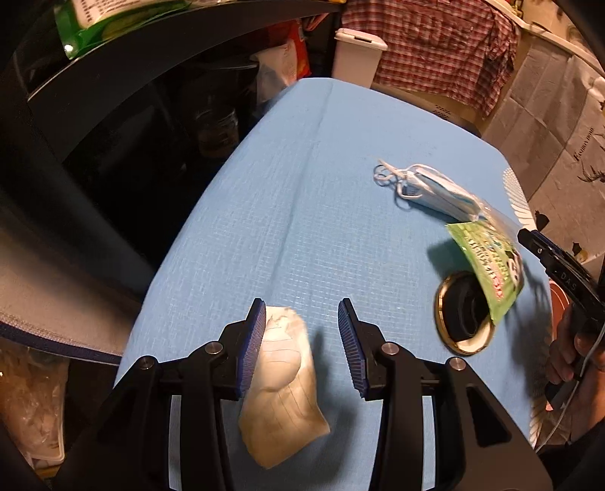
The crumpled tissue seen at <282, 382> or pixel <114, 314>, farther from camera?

pixel <114, 314>

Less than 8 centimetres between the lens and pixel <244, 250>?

No

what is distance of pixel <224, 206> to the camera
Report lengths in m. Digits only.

0.188

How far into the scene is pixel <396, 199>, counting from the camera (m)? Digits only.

0.217

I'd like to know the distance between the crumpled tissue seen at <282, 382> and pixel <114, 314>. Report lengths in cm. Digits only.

14.8

